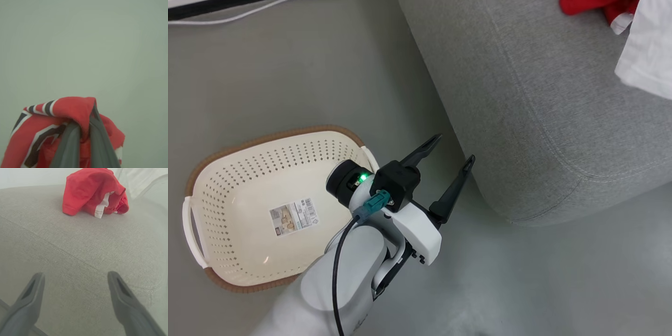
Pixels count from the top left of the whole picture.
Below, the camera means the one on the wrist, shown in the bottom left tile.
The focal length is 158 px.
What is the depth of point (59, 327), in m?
0.34
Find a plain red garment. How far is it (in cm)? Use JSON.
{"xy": [95, 190], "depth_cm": 35.7}
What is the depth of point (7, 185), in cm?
63.7
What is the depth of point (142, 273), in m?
0.29
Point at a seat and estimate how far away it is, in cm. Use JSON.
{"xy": [139, 234], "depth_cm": 39.6}
